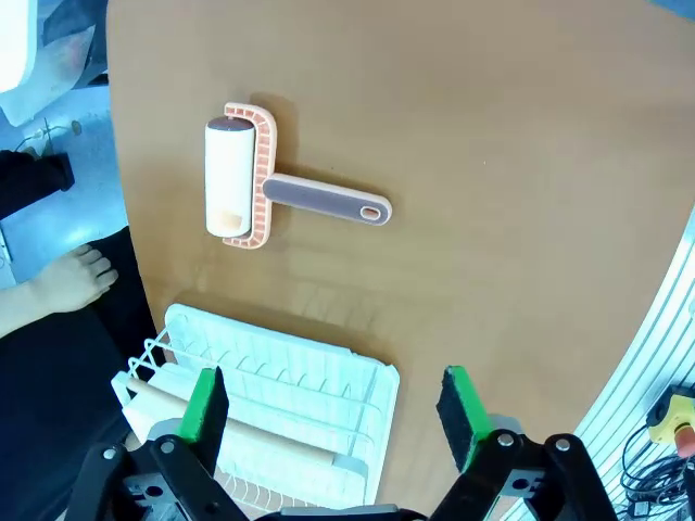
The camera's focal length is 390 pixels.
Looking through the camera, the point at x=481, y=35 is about 25.3 centimeters away.
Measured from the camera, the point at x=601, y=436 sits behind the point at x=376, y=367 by 9.1 centimeters.
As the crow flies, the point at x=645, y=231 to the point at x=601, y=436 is 44.4 centimeters.
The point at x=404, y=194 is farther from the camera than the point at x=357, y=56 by 4.9 centimeters.
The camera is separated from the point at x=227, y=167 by 34.4 centimeters.
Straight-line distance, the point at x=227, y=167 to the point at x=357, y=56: 15.3 centimeters.
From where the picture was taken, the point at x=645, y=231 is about 27.7 centimeters away.
